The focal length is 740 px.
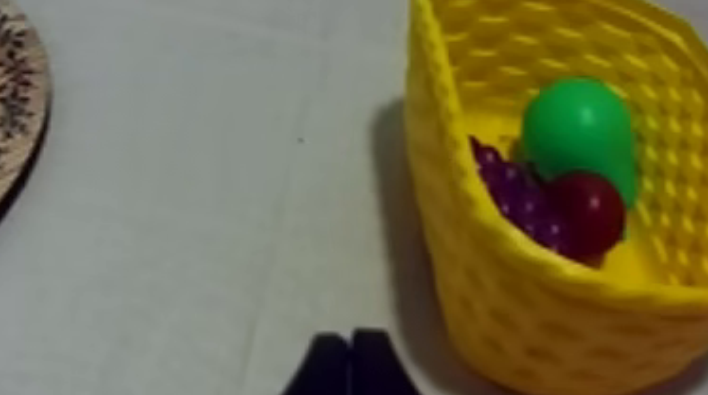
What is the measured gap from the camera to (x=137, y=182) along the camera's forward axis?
35.3cm

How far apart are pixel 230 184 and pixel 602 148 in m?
0.195

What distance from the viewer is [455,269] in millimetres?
280

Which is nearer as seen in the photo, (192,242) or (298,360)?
(298,360)

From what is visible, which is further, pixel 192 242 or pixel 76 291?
pixel 192 242

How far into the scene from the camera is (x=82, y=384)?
0.273 m

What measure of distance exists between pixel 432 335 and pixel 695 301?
0.412 ft

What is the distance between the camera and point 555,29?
40.7 centimetres

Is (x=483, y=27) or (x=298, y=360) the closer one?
(x=298, y=360)

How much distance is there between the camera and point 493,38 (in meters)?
0.404

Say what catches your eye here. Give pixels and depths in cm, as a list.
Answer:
- green pear [582,129]: 37.5 cm
- yellow basket [479,284]: 26.6 cm
- small red fruit [597,212]: 34.7 cm

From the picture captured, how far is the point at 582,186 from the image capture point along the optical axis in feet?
1.158

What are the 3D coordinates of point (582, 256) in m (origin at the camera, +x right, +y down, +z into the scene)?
(0.112, 0.029, 0.351)

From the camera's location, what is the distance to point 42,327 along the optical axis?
28.6 cm

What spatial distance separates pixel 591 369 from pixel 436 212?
0.089 metres

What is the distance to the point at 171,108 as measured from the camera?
39.6cm

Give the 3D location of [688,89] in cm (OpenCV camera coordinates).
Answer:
(18.6, -6.0, 37.9)

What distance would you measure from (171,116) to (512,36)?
0.642ft
